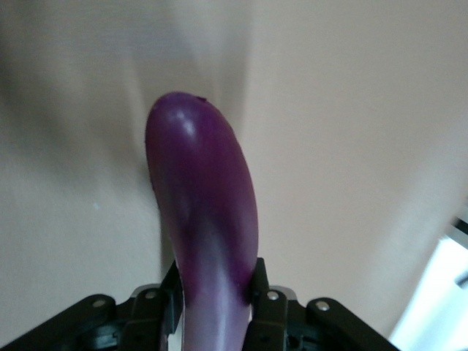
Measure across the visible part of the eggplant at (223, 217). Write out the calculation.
Real size ≈ 3.9 cm
Endpoints: (167, 228), (256, 212)
Size in pixels = sqrt((256 - 167)^2 + (228 - 212)^2) = 90 px
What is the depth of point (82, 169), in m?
0.144
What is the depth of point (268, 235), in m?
0.213
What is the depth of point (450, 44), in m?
0.186
